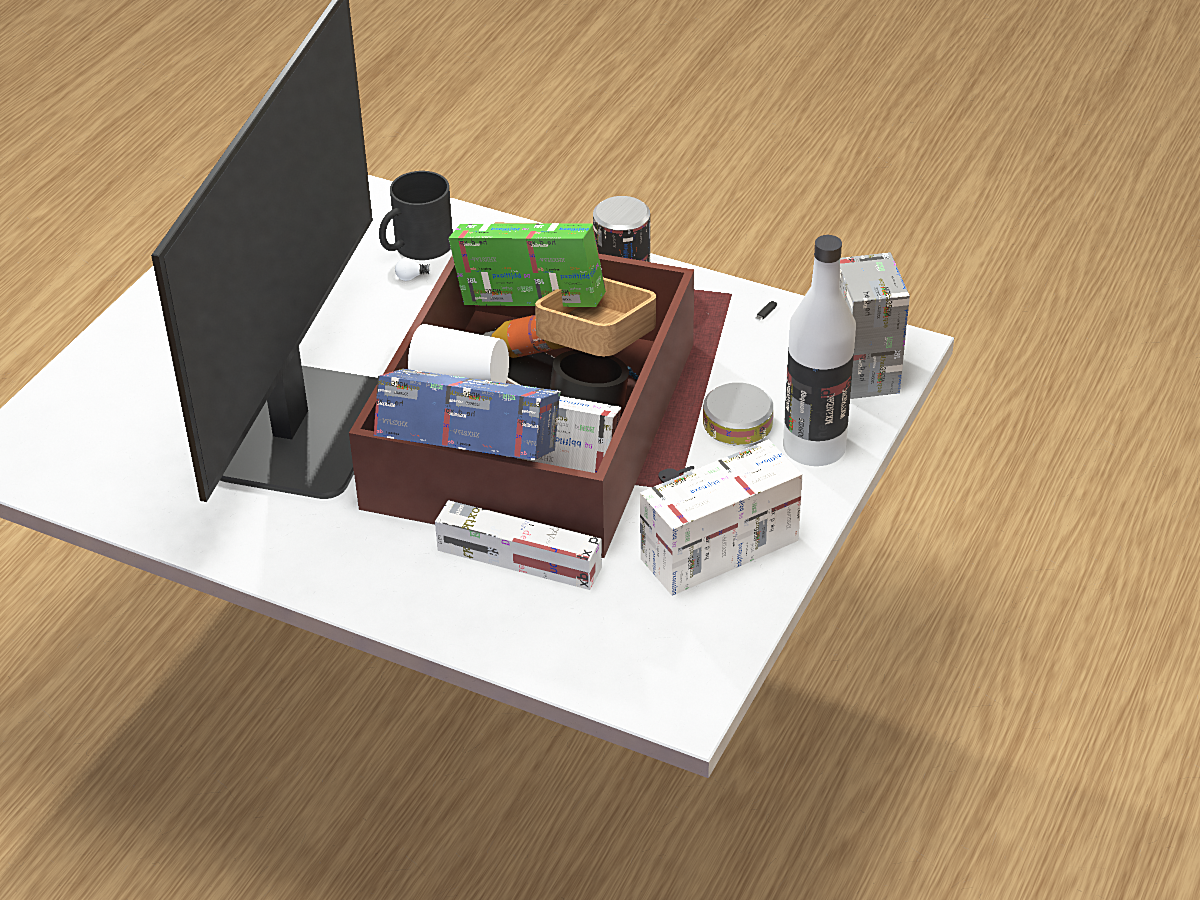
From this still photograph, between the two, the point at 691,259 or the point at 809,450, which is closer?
the point at 809,450

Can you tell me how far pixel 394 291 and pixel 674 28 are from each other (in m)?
1.889

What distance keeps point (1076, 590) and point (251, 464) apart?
136.3 centimetres

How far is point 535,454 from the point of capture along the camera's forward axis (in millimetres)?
2311

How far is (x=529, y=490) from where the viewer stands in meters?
2.345

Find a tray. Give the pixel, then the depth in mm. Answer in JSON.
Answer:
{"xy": [599, 322], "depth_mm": 2550}

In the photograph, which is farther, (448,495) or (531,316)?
(531,316)

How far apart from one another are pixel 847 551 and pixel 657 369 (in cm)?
89.8

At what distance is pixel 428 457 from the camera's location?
235.7 cm

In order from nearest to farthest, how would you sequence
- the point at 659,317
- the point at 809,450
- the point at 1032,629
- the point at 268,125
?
the point at 268,125 → the point at 809,450 → the point at 659,317 → the point at 1032,629

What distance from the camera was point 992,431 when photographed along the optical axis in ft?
11.425

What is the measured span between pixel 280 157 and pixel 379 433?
1.070ft

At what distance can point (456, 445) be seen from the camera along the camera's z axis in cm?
233.6

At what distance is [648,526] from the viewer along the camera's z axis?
2.323 m

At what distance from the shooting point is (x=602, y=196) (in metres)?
4.006

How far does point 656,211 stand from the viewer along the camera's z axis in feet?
13.014

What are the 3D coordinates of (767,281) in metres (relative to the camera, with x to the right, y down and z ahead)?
(0.304, -0.306, 3.798)

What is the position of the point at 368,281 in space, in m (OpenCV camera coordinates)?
(-0.308, -0.224, 2.777)
